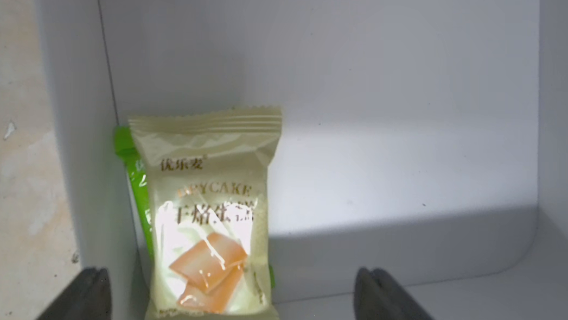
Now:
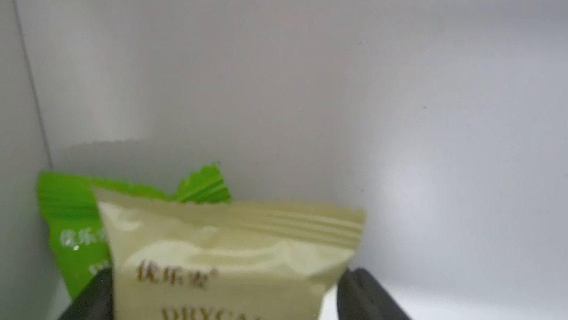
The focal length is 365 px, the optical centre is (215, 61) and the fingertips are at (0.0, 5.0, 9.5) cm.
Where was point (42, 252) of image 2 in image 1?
[123, 183]
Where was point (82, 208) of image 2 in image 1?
[134, 148]
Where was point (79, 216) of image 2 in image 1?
[134, 153]
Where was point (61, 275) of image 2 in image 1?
[133, 195]
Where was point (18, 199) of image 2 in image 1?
[104, 151]
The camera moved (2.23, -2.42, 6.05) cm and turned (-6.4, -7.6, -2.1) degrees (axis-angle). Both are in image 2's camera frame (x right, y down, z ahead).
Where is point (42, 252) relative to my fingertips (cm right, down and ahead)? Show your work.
In image 1: (123, 183)
Lens distortion: small
Corrected for the turn = (123, 183) rotated by (6.4, 7.6, 2.1) degrees = (172, 134)
Shift in x = 172 − 42 = 130 px
Pixels from centre = 172 − 215 = -43 px
Depth = (focal length × move right − pixels from centre × move ahead) / shift = (365 × 2.23 − (-43) × 6.05) / 130 = (813.95 − (-260.15)) / 130 = 1074.1 / 130 = 8.3 cm
Right of the camera ≈ -3.9 cm
Down from the camera ≈ 4.0 cm
Offset = (right, down, depth) − fingertips = (-3.9, 4.0, 8.3) − (0.0, 5.0, 9.5) = (-3.9, -1.0, -1.2) cm
Between the fingers? maybe
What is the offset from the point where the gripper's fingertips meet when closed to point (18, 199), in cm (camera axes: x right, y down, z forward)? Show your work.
In image 1: (104, 151)
Lens distortion: small
Corrected for the turn = (104, 151) rotated by (6.4, 7.6, 2.1) degrees = (155, 104)
Shift in x = 155 − 18 = 137 px
Pixels from centre = 155 − 215 = -60 px
Depth = (focal length × move right − pixels from centre × move ahead) / shift = (365 × 2.23 − (-60) × 6.05) / 137 = (813.95 − (-363)) / 137 = 1176.95 / 137 = 8.6 cm
Right of the camera ≈ -4.7 cm
Down from the camera ≈ 3.0 cm
Offset = (right, down, depth) − fingertips = (-4.7, 3.0, 8.6) − (0.0, 5.0, 9.5) = (-4.7, -2.0, -0.9) cm
Between the fingers? no
